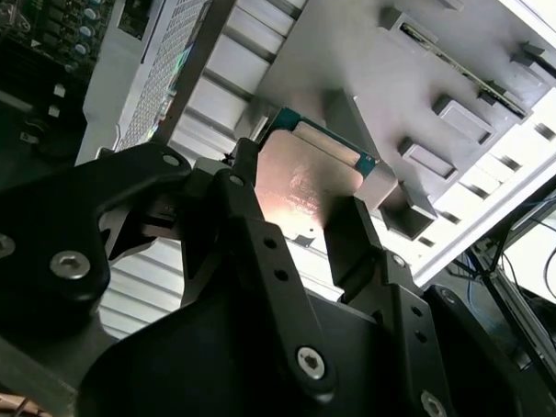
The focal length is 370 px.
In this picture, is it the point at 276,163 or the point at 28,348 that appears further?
the point at 276,163

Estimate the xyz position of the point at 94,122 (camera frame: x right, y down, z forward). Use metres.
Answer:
(-0.084, -0.039, 0.164)

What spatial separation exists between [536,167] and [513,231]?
111.6cm

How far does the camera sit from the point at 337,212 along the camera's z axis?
153 mm

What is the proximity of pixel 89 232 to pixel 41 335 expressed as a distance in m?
0.020

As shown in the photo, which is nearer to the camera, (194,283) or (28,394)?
(28,394)

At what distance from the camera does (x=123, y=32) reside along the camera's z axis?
14.3 centimetres

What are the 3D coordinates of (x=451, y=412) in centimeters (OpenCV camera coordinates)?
(3.2, 3.8, 6.8)

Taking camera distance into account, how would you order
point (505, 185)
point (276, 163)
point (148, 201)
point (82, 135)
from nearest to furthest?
point (148, 201) → point (276, 163) → point (82, 135) → point (505, 185)

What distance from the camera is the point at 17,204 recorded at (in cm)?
6.8

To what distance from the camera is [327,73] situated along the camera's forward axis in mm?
311

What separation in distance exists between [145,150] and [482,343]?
10.5 centimetres

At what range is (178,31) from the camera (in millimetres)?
198

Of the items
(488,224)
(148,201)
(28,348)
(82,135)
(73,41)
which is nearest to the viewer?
(28,348)

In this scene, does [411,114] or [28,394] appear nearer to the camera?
[28,394]

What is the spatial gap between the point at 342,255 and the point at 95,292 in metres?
0.095

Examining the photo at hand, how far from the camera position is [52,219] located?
0.069 m

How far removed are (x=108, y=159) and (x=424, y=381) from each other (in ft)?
0.290

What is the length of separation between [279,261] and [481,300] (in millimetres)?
1898

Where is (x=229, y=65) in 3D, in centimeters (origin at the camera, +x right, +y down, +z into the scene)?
(-4.2, -12.3, 31.3)

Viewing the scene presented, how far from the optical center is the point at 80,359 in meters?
0.059

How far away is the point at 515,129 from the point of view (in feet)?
1.128

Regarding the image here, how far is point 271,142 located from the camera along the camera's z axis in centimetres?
13.5
